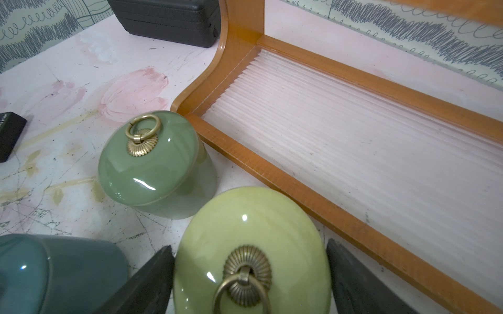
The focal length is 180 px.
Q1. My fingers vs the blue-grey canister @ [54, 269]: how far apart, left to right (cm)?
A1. Left: 11.9 cm.

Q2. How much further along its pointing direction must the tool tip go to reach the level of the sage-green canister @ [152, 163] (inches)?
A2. 1.6 in.

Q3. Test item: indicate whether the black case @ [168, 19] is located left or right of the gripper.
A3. Left.

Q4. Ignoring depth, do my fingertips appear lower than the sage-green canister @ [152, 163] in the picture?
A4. Yes.

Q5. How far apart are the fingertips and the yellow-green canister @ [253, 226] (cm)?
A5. 1.8 cm.

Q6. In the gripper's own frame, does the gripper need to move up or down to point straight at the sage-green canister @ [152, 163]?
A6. Up.

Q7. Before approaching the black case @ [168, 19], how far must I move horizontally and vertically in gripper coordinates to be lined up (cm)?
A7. Left: 13.1 cm / up: 14.2 cm.

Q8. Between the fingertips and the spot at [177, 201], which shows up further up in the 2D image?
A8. The spot at [177, 201].

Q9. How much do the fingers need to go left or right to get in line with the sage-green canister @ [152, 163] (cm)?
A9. Left: 6.6 cm.

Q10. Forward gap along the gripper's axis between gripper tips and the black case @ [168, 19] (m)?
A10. 0.277 m.

